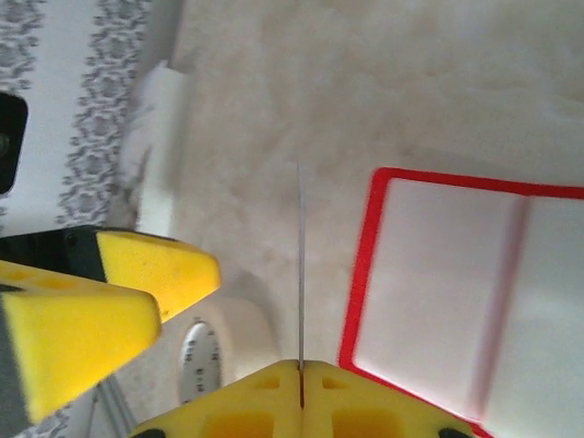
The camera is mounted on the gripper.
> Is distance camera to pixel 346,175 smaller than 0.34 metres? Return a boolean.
true
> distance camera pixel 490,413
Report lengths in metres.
about 0.166 metres
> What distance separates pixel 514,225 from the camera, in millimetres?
about 180 millimetres
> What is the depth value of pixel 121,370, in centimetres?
about 61.4 centimetres
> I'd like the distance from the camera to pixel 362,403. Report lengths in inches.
about 2.8 inches
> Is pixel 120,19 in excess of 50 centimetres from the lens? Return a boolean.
true
